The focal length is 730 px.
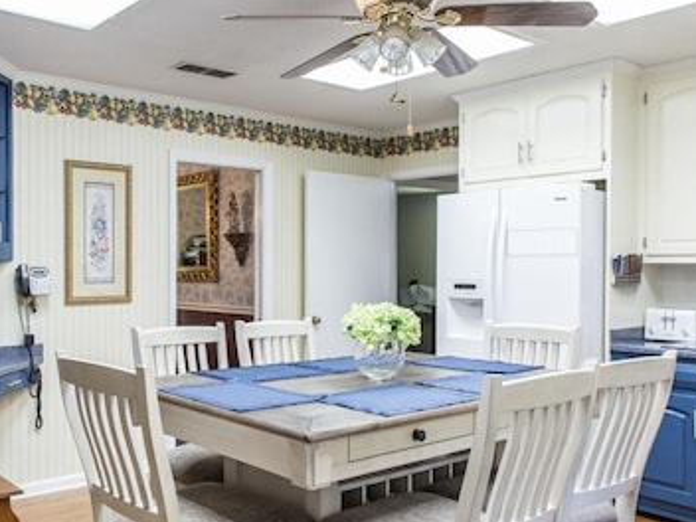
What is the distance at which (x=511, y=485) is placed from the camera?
5.54 feet

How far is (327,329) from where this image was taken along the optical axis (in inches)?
198

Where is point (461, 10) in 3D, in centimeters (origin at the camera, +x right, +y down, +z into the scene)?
(33, -75, 230)

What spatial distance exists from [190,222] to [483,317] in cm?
303

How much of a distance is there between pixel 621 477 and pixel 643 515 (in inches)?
76.6

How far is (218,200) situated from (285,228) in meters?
1.29

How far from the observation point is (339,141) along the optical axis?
5410mm

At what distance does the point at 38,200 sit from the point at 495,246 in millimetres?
2501

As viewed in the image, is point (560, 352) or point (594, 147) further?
point (594, 147)

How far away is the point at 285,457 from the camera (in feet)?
5.62

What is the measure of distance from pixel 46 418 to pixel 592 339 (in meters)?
2.95

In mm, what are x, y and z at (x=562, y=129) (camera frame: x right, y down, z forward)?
(1113, -688, 4109)

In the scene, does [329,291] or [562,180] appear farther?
[329,291]

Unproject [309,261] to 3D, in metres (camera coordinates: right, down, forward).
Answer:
(-0.27, 0.01, 4.93)

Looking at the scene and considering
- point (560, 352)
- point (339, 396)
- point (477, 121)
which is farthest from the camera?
point (477, 121)

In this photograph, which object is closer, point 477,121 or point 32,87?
point 32,87

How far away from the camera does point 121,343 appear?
13.6 ft

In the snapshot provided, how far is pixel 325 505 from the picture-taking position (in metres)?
2.05

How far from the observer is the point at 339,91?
433 centimetres

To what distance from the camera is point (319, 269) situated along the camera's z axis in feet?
16.3

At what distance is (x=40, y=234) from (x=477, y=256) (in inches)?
95.7

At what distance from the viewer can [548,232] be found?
13.1 ft

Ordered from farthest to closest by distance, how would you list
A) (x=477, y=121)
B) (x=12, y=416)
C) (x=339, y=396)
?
(x=477, y=121), (x=12, y=416), (x=339, y=396)
